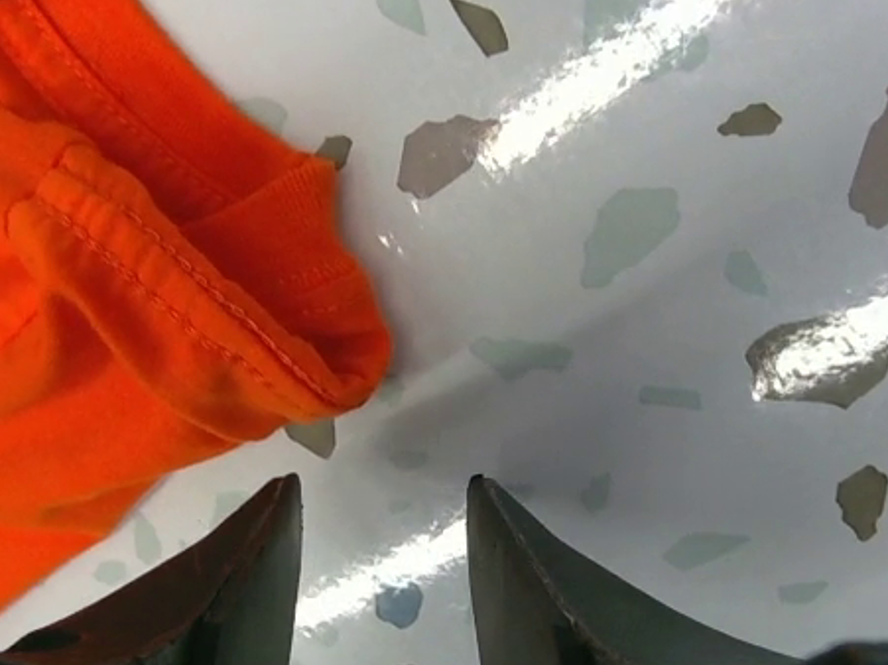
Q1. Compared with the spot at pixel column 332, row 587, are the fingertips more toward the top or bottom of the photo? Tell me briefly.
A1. The fingertips are nearer the top of the photo than the spot at pixel column 332, row 587.

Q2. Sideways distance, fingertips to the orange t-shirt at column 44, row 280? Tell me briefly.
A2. Roughly 68mm left.

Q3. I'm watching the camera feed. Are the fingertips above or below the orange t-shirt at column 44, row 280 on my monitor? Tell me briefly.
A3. In the photo, the fingertips are below the orange t-shirt at column 44, row 280.

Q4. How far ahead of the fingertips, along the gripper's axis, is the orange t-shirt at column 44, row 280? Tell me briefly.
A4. Around 37mm to go.

